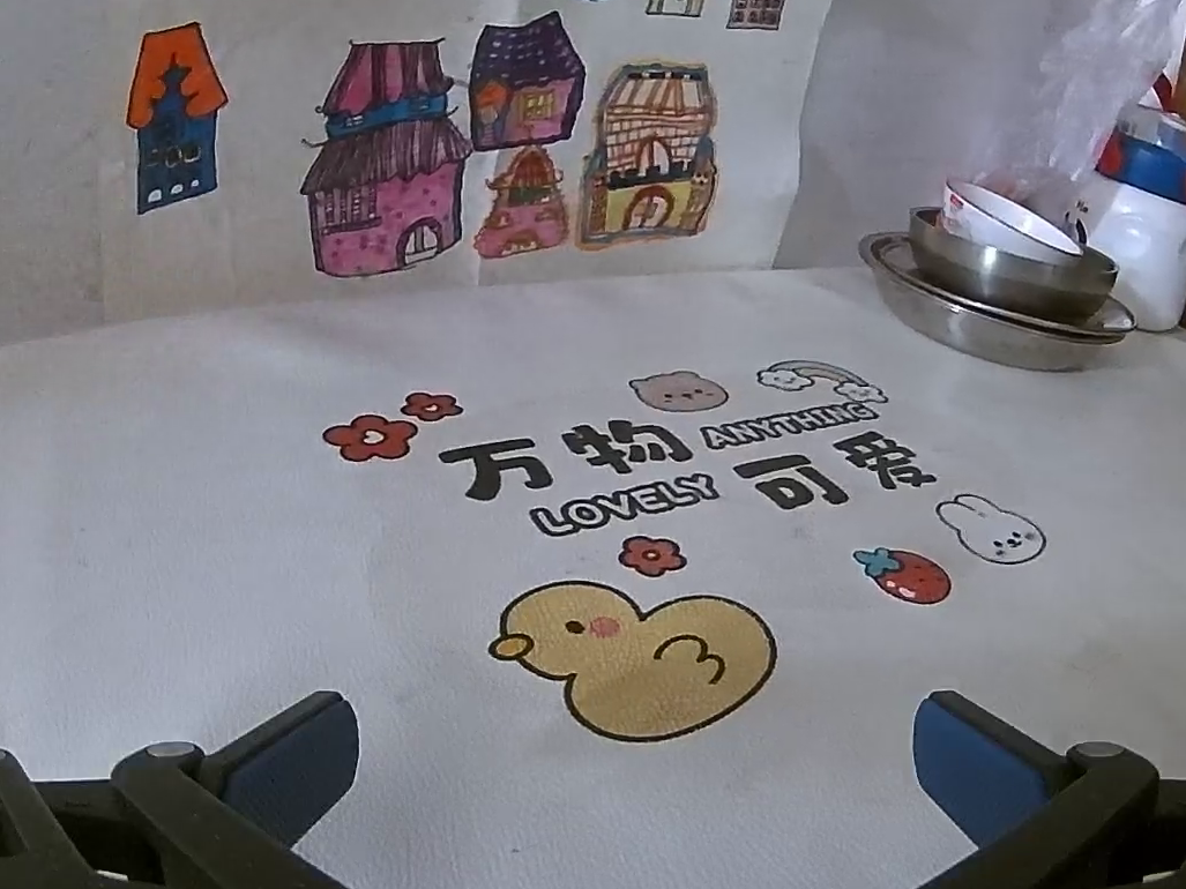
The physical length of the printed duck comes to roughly 72 mm.
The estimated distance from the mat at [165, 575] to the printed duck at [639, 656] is 132 mm.
